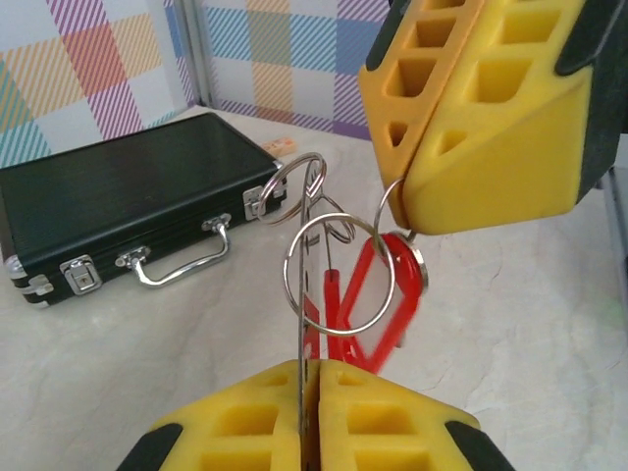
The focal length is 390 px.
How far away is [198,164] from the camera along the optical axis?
46.3cm

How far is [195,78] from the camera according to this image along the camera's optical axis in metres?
0.795

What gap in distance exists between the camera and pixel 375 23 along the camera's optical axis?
61.0 centimetres

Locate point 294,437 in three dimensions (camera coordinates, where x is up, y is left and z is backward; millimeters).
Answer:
(-32, 2, -61)

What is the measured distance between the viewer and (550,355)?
335 millimetres

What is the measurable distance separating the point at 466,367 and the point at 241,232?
284 mm

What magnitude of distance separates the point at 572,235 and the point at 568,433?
0.259 m

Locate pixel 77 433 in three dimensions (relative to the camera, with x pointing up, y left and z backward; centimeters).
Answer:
(-15.0, 17.6, -29.0)

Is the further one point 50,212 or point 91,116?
point 91,116

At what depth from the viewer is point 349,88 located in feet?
2.277

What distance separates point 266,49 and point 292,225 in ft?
1.373

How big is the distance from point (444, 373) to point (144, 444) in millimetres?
311

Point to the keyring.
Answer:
[307,245]

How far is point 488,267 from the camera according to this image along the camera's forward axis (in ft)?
1.373

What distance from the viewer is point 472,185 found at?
0.077 m

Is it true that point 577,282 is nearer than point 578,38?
No

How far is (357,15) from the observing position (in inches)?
24.20

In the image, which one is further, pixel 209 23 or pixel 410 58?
pixel 209 23
